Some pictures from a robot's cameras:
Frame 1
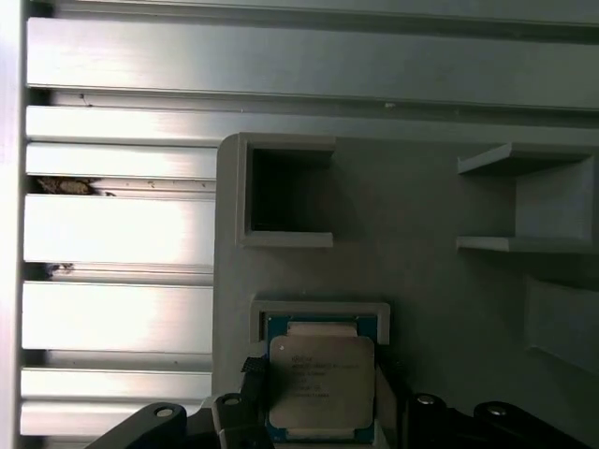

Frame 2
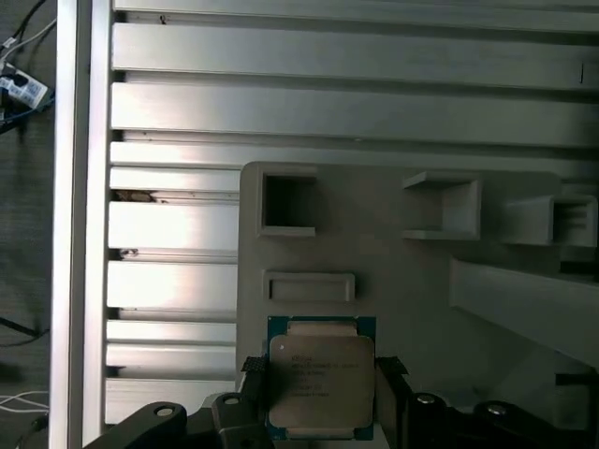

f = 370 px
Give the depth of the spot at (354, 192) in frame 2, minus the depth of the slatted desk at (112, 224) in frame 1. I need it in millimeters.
76 millimetres
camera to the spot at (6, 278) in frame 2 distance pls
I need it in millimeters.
1056 millimetres
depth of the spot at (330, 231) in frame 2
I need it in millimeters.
243 millimetres
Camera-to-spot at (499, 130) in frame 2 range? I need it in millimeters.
252 millimetres
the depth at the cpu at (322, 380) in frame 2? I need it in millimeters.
144 millimetres
